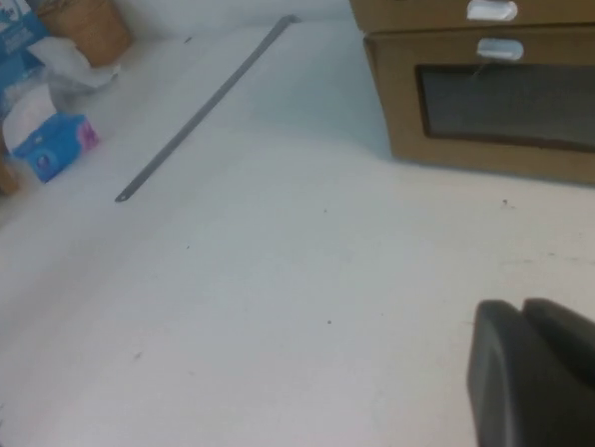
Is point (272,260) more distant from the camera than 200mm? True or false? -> true
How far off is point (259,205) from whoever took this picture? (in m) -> 0.658
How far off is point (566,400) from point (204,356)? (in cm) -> 45.9
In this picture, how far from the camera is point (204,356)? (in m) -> 0.506
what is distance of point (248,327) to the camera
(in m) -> 0.514
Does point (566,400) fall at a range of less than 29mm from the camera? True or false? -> false
